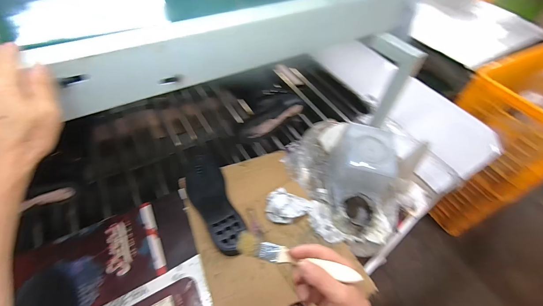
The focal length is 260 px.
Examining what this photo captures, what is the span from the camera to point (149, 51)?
1.144 ft

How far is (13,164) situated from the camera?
24.4cm

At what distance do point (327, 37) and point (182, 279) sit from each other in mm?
765

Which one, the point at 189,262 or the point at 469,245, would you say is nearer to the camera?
the point at 189,262

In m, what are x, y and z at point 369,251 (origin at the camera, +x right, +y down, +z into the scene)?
(0.191, 0.191, 0.500)

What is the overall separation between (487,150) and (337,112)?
485 millimetres

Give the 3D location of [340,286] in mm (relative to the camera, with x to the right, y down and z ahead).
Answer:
(77, 149, 287)

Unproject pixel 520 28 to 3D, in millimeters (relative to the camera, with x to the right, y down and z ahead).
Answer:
(1357, -678, 1404)

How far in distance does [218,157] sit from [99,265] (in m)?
0.68

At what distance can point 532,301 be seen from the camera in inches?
47.23

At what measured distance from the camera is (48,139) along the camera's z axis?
0.27 m

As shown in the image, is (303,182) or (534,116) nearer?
(303,182)

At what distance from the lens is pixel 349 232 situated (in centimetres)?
50.9

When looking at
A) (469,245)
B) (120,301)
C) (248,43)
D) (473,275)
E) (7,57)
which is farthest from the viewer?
(469,245)

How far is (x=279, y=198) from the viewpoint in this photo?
0.52 metres

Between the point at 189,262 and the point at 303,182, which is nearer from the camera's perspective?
the point at 189,262

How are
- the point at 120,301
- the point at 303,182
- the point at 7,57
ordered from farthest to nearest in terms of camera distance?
the point at 303,182 > the point at 120,301 > the point at 7,57

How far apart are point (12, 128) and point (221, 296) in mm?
367

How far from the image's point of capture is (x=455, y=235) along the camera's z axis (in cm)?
132.8

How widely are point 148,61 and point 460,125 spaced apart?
0.98m

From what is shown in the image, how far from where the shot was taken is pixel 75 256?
47.7cm

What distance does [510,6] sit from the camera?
1.95 metres

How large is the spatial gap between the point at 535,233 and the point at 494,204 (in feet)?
1.44
